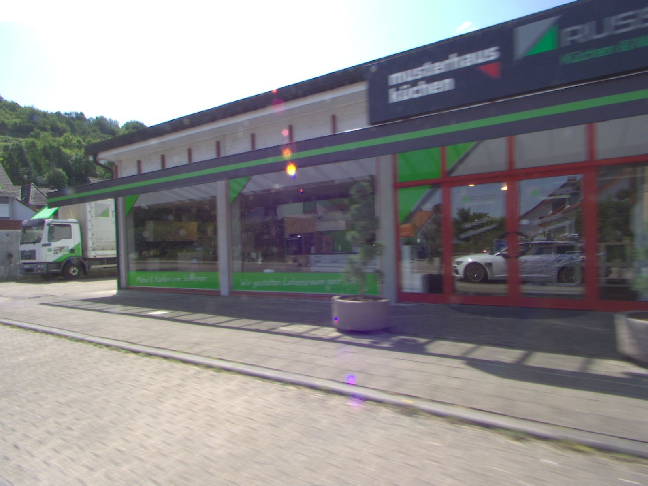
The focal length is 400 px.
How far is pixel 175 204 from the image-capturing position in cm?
1275

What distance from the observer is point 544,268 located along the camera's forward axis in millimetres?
10544

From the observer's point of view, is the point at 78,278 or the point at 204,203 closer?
the point at 204,203

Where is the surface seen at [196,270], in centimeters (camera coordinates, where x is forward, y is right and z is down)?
(1128, -366, 76)

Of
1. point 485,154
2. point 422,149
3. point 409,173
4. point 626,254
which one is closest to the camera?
point 422,149

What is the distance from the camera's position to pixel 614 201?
974 centimetres

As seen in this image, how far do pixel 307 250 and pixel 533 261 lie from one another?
6127 mm

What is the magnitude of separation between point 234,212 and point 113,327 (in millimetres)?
4688

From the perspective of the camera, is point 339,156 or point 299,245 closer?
point 339,156

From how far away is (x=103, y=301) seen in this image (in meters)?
9.38

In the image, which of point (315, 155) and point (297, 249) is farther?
point (297, 249)

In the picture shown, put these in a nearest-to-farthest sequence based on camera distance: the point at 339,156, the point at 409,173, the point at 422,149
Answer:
1. the point at 422,149
2. the point at 339,156
3. the point at 409,173

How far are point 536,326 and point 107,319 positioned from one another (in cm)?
693

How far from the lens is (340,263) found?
10.4 m

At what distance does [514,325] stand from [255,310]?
15.3ft

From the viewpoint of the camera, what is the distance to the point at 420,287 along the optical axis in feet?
25.6

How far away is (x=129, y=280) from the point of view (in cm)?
1245

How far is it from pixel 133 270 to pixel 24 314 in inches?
197

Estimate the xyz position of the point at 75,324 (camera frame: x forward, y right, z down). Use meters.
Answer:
(6.61, -4.21, 1.33)

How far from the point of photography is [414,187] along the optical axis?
769 cm

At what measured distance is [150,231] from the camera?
12870 mm

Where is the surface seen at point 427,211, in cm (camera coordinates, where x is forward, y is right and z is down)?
(1155, 298, -88)

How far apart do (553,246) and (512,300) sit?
424 centimetres
